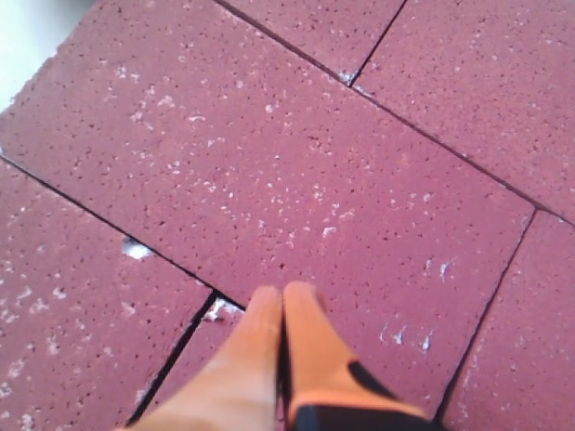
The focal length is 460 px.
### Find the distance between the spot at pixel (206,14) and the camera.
~228 mm

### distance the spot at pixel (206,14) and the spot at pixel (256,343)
~191 mm

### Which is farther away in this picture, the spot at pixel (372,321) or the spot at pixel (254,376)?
the spot at pixel (372,321)

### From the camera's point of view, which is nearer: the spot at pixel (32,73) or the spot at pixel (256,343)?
the spot at pixel (256,343)

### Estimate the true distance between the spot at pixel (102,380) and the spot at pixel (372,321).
~119 mm

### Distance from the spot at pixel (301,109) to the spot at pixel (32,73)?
~127 mm

